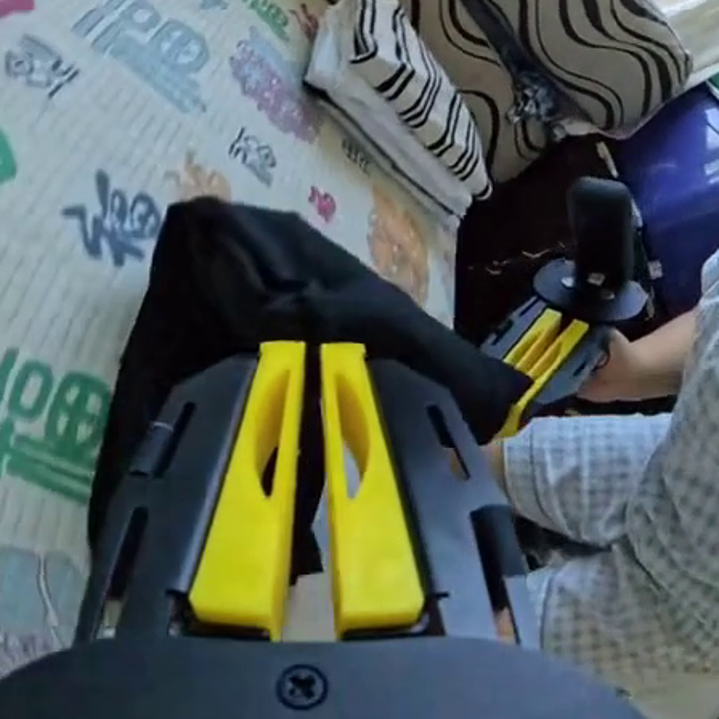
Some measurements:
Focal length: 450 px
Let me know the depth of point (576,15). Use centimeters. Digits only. 78.7
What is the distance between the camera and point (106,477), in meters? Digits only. 0.294
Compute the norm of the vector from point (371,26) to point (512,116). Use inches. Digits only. 23.4
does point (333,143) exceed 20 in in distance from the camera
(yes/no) Yes.
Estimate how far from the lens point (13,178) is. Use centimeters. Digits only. 27.3
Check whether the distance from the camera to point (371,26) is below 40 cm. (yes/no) No.
